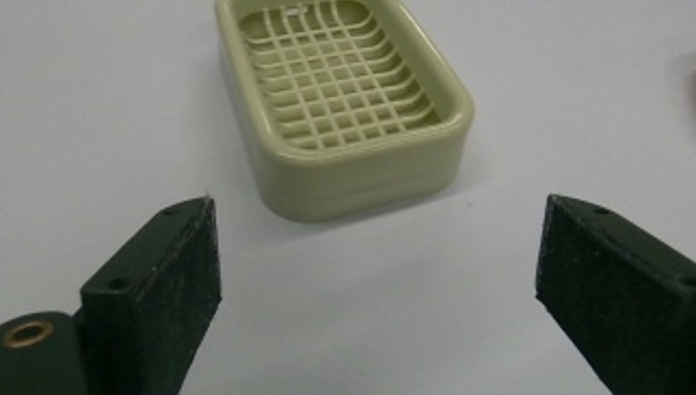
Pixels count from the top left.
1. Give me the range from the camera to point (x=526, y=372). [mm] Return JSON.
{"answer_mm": 152}
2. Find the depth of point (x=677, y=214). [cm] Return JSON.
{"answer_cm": 19.5}
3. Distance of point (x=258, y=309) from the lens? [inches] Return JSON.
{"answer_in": 6.2}
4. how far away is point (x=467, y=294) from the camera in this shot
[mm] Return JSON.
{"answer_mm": 167}
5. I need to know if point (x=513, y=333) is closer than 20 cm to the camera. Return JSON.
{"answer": true}
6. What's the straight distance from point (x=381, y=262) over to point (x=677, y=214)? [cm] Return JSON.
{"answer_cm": 12.6}
